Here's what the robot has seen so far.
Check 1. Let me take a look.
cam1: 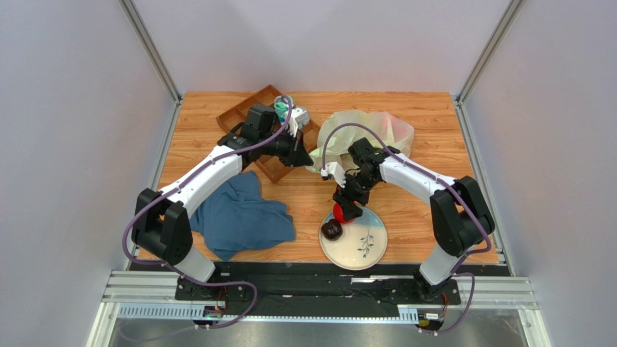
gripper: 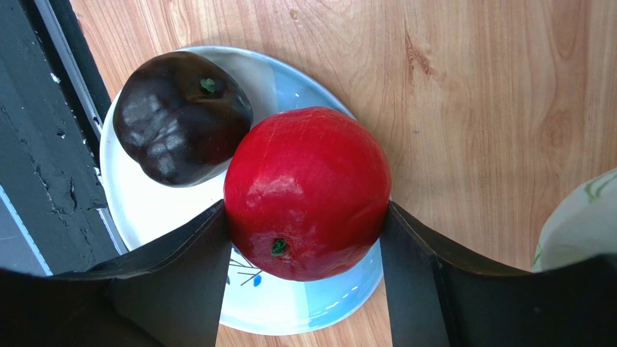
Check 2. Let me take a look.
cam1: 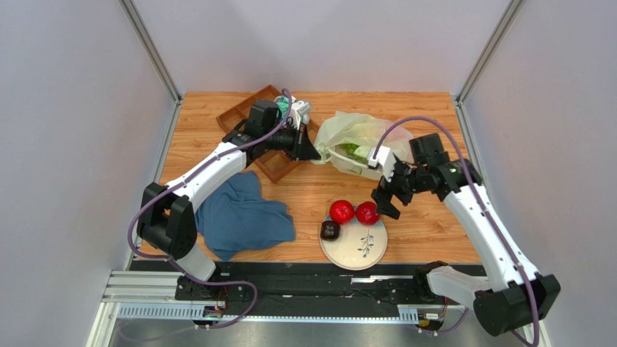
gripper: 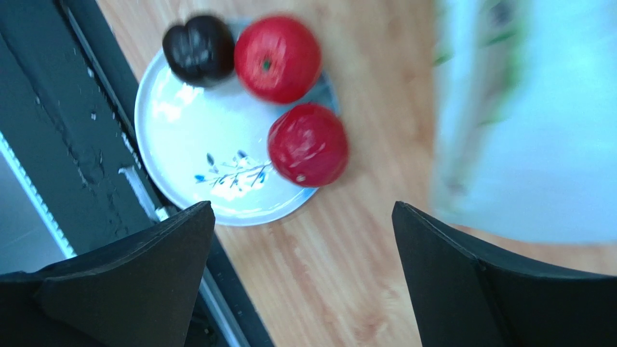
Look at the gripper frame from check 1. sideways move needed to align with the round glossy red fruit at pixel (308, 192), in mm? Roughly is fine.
right: 2 millimeters
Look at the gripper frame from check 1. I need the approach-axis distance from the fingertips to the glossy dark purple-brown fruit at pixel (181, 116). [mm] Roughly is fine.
22 millimeters
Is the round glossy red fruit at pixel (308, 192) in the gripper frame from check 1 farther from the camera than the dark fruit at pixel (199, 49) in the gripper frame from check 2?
nope
